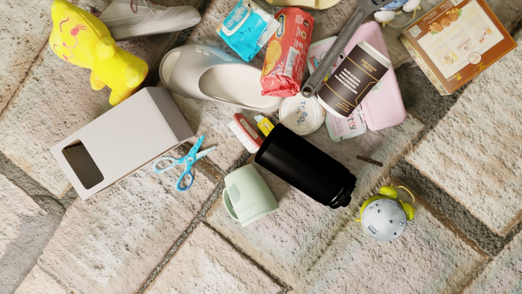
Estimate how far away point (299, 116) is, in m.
0.706
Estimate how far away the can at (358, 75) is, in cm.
66.7
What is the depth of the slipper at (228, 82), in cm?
73.1
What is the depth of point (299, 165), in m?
0.664
